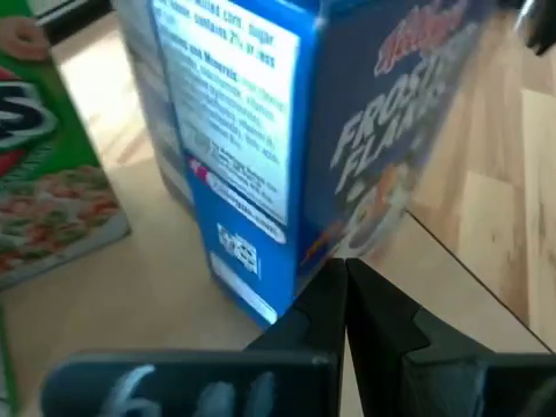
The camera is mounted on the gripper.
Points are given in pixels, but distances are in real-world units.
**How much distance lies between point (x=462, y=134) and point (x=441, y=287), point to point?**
Approximately 185 millimetres.

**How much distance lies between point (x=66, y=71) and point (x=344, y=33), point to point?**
Approximately 335 millimetres.

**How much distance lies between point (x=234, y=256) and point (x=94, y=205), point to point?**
Approximately 64 millimetres.

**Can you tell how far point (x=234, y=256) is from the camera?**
Approximately 120 millimetres.

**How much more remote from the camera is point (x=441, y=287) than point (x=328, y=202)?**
Approximately 69 millimetres.

